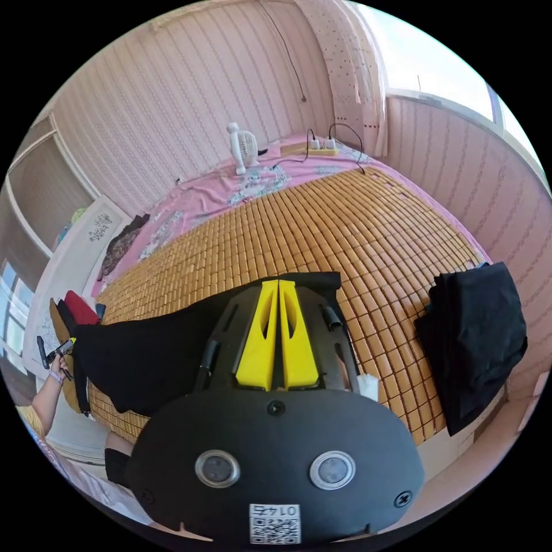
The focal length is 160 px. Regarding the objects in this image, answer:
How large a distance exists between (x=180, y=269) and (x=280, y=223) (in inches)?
15.04

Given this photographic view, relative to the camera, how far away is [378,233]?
36.0cm

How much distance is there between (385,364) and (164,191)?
210.4 cm

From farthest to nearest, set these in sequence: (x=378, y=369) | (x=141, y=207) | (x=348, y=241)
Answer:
(x=141, y=207) > (x=348, y=241) > (x=378, y=369)

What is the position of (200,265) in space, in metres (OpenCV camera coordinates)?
(-0.250, -0.050, 0.490)

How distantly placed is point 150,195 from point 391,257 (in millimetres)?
2119

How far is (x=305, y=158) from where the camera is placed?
0.732m

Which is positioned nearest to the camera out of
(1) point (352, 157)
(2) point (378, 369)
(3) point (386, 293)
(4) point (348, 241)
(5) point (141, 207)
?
(2) point (378, 369)

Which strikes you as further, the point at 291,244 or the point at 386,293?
the point at 291,244

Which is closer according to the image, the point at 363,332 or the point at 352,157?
the point at 363,332

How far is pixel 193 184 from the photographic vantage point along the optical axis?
1083mm

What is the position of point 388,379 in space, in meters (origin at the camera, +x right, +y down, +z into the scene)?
(0.187, 0.165, 0.202)

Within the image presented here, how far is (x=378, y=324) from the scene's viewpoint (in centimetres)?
25.6

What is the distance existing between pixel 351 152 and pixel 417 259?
739mm

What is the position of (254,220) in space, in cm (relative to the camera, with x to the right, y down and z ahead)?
(-7.8, -20.7, 53.0)

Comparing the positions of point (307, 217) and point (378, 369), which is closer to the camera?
point (378, 369)

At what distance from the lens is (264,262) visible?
417 millimetres

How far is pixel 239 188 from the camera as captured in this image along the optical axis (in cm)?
72.7

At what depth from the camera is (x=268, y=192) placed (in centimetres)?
61.5

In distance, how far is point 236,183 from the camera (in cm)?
77.9

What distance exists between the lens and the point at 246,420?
0.040 metres

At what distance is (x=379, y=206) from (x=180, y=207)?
108.8cm

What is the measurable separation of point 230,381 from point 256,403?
1.6cm
